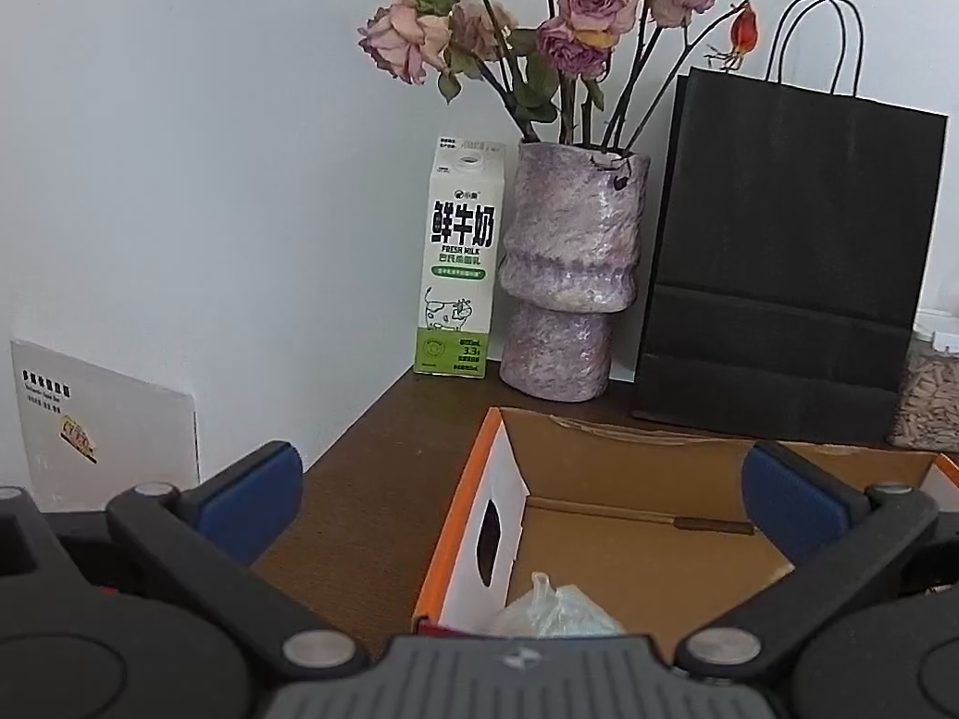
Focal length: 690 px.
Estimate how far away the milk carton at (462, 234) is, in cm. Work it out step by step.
Actual size ≈ 23.3 cm
Edges: (450, 374), (471, 141)
Apparent size = √((471 - 450)² + (374 - 141)²) = 234 px
Distance from the camera = focal length · actual size / apparent size = 690 · 23.3 / 234 = 68.7 cm
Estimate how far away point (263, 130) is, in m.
0.789
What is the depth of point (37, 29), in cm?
82.9
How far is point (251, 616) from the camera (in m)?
0.064
